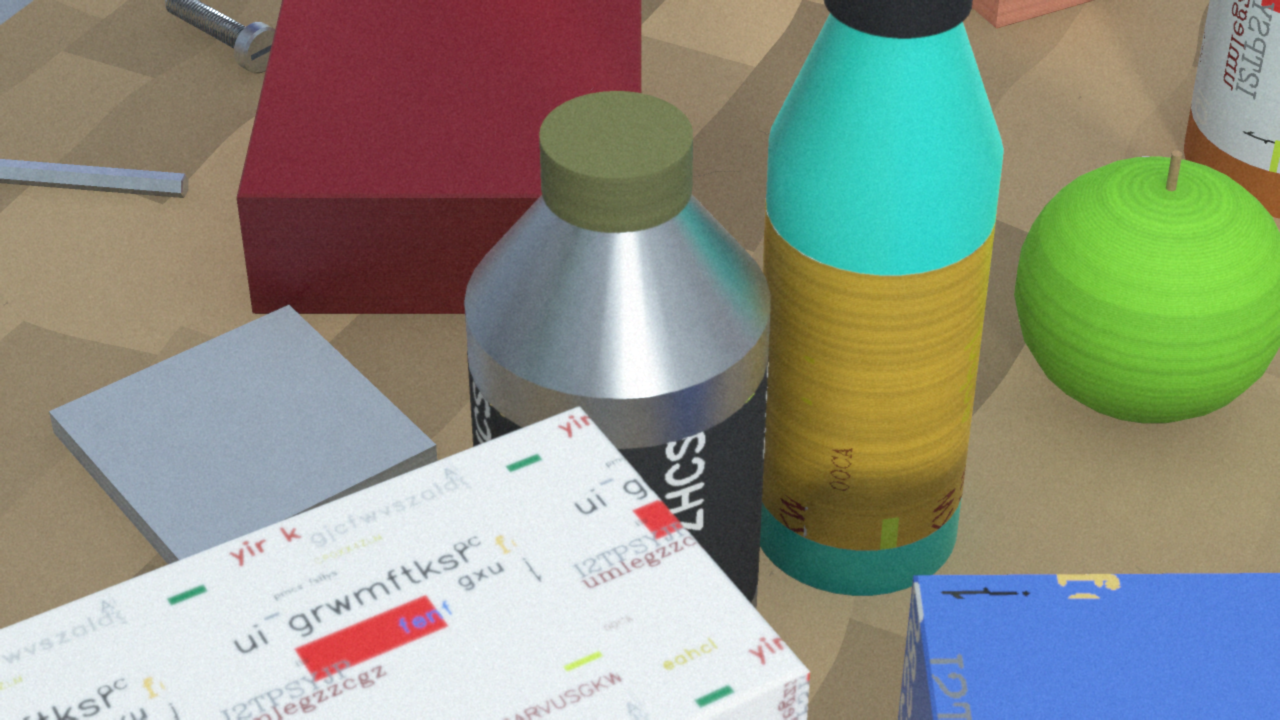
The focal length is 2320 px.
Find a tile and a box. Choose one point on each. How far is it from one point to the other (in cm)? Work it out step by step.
Tile: at (238, 435), depth ≈ 57.4 cm
Box: at (410, 141), depth ≈ 61.4 cm
Offset in the image plane ≈ 8.6 cm
Depth offset = 61.4 − 57.4 = 4.0 cm
Total distance = √(offset in the image plane² + depth offset²) = √(8.6² + 4.0²) = 9.5 cm
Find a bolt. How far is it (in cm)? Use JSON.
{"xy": [228, 32], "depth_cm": 71.2}
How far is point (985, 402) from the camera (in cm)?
59.4
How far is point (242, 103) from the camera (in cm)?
70.0
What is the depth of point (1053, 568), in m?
0.548
